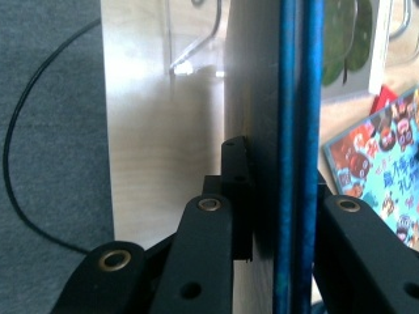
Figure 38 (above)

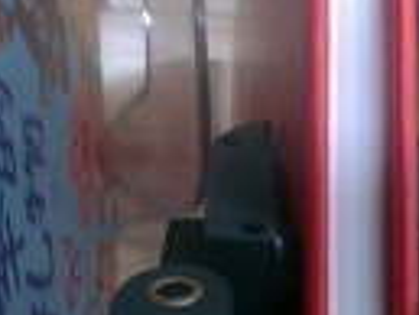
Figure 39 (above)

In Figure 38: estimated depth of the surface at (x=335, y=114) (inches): 16.9
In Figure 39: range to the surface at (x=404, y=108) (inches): 3.0
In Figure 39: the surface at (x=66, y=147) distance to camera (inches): 9.1
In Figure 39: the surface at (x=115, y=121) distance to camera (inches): 12.6
